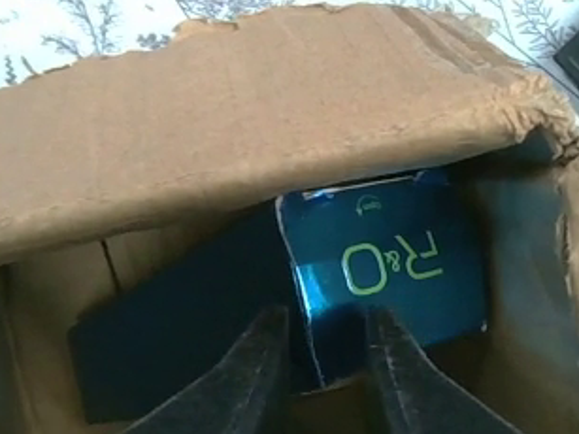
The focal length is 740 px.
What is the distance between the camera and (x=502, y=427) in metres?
0.086

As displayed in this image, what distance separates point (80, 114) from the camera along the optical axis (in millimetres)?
134

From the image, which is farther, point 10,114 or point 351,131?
point 10,114

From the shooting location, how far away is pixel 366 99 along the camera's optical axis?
0.397ft

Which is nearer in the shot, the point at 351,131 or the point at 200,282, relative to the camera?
the point at 351,131

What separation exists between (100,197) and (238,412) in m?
0.041

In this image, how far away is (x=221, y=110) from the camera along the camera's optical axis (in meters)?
0.126

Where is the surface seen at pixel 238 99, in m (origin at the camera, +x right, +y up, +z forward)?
(-0.009, 0.020, 0.128)

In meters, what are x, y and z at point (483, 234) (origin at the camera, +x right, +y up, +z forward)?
(0.043, -0.004, 0.161)

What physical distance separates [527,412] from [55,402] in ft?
0.678

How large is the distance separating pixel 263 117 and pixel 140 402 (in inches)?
5.41

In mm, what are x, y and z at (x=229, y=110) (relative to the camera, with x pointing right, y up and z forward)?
(-10, 18, 125)

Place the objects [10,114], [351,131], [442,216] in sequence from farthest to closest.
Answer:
[442,216], [10,114], [351,131]

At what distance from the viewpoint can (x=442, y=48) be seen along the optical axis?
0.133m

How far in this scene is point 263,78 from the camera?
13.2 cm

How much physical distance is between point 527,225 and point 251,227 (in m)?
0.056

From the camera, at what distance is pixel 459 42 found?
0.136m

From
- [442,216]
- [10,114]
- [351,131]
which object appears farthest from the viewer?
[442,216]

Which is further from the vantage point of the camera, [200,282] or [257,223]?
[200,282]

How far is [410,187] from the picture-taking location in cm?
16.1

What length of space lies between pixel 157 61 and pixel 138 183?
0.041 meters

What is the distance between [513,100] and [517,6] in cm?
25.1

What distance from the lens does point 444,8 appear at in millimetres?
342
